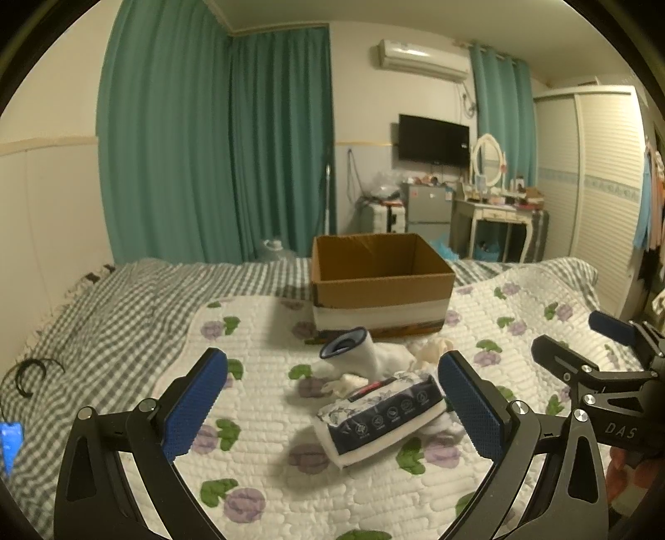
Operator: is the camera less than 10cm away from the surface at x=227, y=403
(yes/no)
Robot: No
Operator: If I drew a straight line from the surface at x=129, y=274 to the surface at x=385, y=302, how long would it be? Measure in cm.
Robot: 70cm
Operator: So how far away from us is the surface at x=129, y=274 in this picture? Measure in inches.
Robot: 23in
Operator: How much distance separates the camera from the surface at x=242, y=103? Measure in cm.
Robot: 179cm
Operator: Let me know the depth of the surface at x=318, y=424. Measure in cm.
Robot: 21cm
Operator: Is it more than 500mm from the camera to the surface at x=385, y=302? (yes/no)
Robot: No
